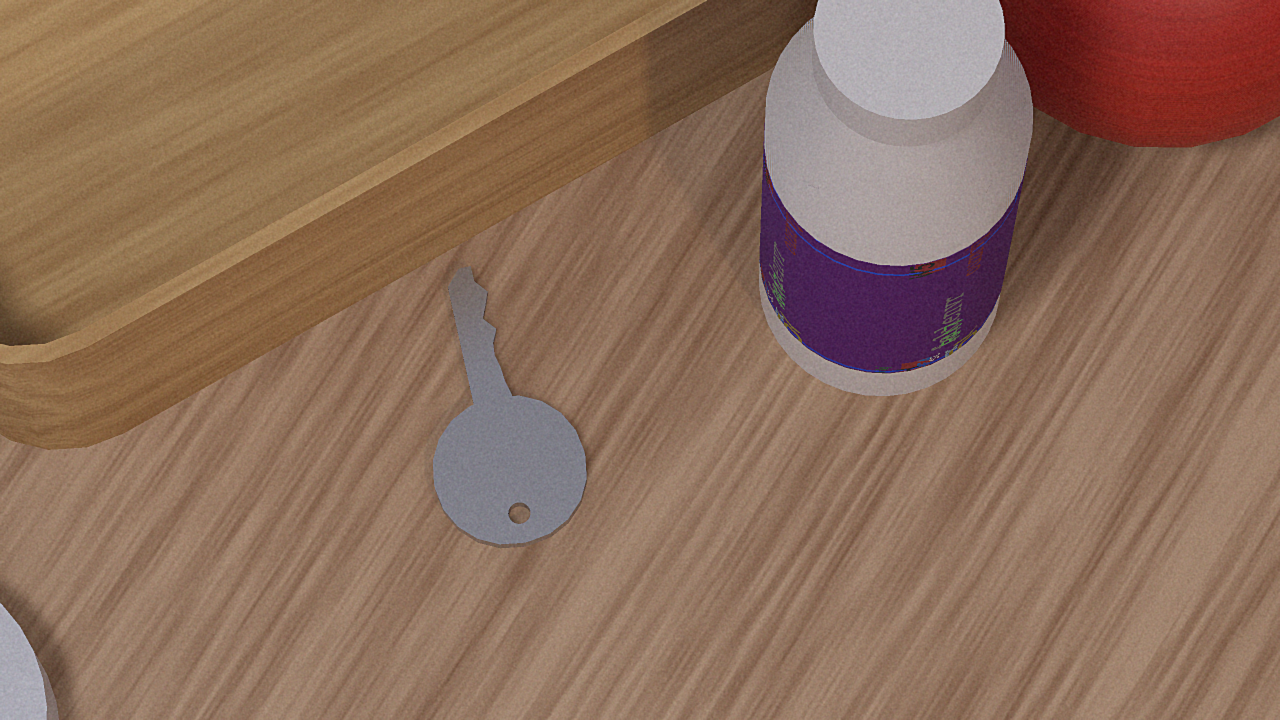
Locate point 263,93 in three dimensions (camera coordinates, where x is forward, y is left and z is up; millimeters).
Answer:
(909, 69, 49)

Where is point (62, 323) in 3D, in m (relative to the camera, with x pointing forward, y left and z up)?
(0.897, 0.105, 0.007)

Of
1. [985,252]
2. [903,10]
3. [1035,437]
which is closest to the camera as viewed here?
[903,10]

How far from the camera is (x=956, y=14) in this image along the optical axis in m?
0.775

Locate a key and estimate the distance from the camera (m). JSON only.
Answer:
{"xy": [503, 445], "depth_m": 0.889}

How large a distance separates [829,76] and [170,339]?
0.149m

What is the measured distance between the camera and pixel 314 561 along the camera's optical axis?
88.7 centimetres

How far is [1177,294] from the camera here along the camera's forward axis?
2.950ft

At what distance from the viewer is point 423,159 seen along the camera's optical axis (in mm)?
850

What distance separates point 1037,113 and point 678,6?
86mm

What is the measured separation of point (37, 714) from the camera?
2.821 ft

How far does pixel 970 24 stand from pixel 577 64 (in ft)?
0.334

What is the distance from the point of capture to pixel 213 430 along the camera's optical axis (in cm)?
89.4

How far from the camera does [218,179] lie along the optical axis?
35.60 inches

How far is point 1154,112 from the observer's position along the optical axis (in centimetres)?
86.0

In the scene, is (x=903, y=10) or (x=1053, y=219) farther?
(x=1053, y=219)

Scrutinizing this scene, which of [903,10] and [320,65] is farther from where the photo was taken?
[320,65]

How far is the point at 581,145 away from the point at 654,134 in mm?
22
